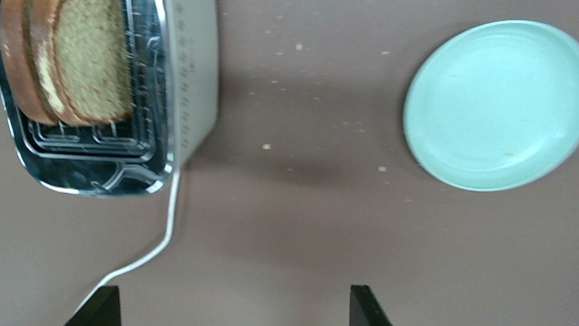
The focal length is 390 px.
**Question:** In this view, is the bread slice at (75,22) located to the right of the fingertips?
**Answer:** No.

**Question:** Toward which side of the frame must the blue plate at (491,117) be moved to get to the bread slice at (75,22)? Say left or right.
**Answer:** left

**Question:** Seen from the camera, does the bread slice at (75,22) have to move closer or farther to get over to the blue plate at (491,117)?
**Answer:** farther

**Question:** In image coordinates, must the bread slice at (75,22) move up or down to reach the blue plate at (491,117)?
**Answer:** down

